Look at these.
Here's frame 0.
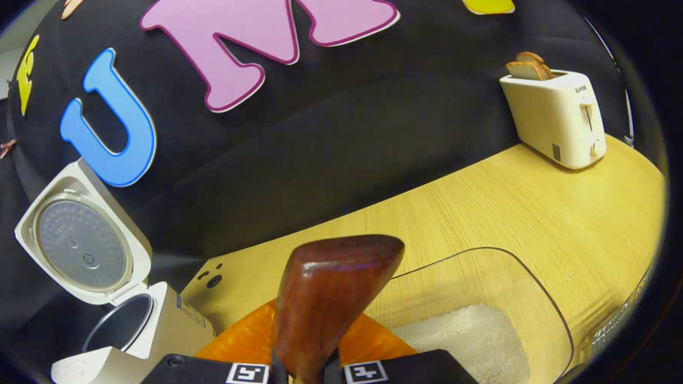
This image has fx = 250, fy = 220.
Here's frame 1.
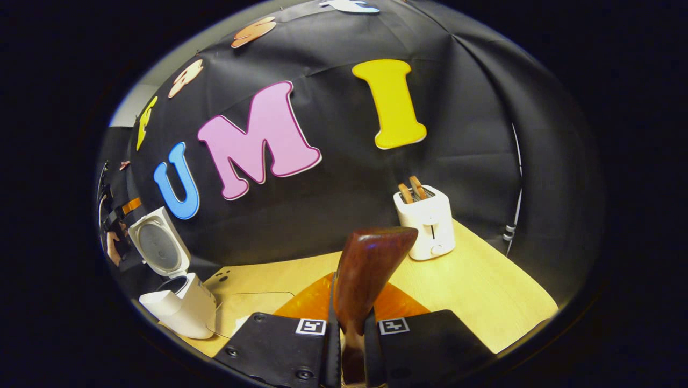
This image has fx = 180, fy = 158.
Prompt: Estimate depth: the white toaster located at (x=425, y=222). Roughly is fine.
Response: 14 in

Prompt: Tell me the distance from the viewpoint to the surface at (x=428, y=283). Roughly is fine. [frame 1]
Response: 12 in

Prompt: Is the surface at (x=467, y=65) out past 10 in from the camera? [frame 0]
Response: yep

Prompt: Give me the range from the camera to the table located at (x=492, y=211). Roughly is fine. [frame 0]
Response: 14 in

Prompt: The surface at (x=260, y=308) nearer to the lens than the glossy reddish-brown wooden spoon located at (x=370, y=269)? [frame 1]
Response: nope

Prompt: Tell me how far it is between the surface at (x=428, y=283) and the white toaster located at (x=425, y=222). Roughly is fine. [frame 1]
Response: 6 in

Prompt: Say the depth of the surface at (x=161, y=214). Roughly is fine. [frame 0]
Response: 18 in

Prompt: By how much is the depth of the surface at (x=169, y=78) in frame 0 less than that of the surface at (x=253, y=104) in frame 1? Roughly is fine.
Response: 3 in

